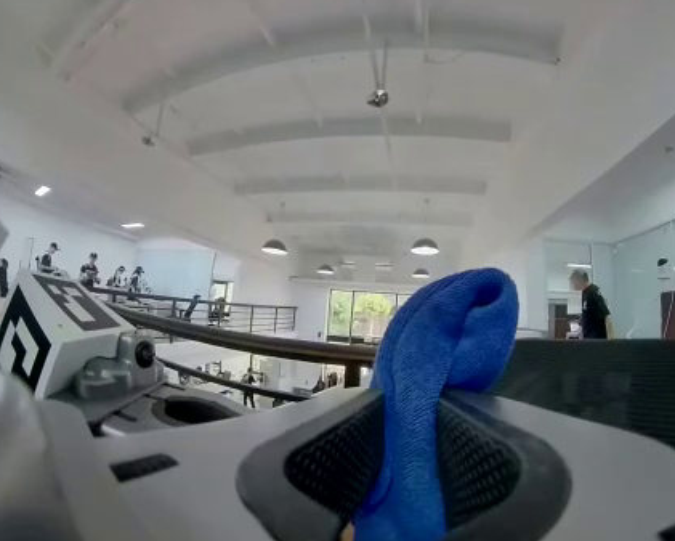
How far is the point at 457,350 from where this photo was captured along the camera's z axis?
0.092 m

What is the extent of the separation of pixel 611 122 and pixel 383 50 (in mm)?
2017

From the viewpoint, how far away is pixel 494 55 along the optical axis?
1.538 meters

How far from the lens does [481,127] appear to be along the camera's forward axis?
8.820 feet

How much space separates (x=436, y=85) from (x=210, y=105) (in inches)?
125.12

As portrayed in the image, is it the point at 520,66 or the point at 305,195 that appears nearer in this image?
the point at 520,66

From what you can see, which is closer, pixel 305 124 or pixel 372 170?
pixel 305 124

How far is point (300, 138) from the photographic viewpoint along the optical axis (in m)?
3.564

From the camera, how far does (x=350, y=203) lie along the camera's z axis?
528.6 centimetres

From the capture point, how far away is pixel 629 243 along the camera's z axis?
190.7 cm

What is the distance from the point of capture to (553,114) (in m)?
1.526

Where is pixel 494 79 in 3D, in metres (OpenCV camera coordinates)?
(1.588, -2.173, 1.882)

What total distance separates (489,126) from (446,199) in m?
1.925

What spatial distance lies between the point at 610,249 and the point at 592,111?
288.5 centimetres

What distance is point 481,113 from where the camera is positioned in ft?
7.964

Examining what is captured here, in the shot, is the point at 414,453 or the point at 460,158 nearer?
the point at 414,453

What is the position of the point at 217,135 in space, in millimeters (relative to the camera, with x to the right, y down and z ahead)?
(-2201, -2292, 3962)

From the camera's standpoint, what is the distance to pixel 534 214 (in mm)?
2106

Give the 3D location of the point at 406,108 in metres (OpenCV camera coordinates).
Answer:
(0.796, -2.145, 2.748)

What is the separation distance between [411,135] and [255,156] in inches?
111.29

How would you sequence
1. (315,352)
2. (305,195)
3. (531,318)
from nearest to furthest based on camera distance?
(315,352)
(531,318)
(305,195)

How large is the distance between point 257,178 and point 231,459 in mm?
5648

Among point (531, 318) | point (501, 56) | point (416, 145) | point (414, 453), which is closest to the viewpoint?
point (414, 453)
